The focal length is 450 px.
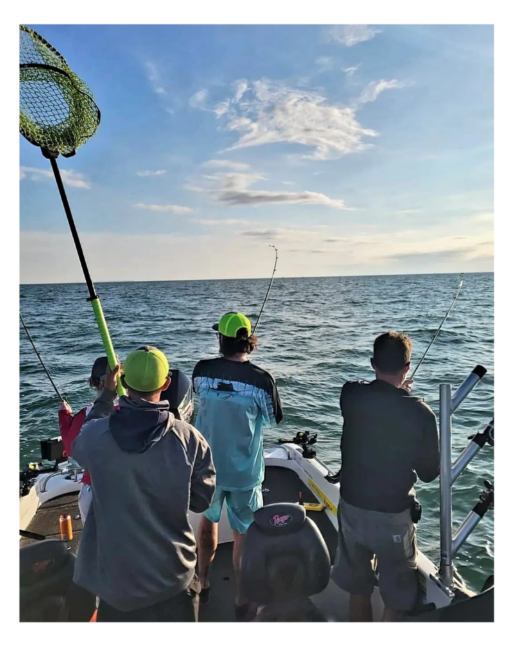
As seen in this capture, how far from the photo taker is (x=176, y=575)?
1938 mm

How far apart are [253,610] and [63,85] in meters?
3.22

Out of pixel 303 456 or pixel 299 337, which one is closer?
pixel 303 456

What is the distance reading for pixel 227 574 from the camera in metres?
3.54

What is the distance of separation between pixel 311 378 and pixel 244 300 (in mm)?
31102

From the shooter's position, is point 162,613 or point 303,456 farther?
point 303,456

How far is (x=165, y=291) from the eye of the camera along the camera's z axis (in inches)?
3127

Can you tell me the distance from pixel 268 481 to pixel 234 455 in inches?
84.9

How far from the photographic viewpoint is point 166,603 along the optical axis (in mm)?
1914

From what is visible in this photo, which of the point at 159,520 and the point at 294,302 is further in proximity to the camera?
the point at 294,302

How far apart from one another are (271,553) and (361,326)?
936 inches

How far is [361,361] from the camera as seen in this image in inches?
641

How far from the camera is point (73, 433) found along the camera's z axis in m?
2.78

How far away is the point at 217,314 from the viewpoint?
33500 mm

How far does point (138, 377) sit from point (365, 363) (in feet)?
48.2

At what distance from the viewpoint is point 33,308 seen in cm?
4538

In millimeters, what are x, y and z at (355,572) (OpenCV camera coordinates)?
(546, 1368, 2486)

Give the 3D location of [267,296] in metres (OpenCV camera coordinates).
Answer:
(0.14, -0.34, 5.83)

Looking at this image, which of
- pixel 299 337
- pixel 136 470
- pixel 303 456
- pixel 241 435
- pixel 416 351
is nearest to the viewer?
pixel 136 470

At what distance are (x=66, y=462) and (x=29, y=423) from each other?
5.84 m

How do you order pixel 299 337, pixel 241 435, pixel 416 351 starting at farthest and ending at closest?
pixel 299 337, pixel 416 351, pixel 241 435

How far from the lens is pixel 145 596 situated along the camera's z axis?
1.87 m

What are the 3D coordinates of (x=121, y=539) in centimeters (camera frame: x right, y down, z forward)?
(-55, 89, 185)
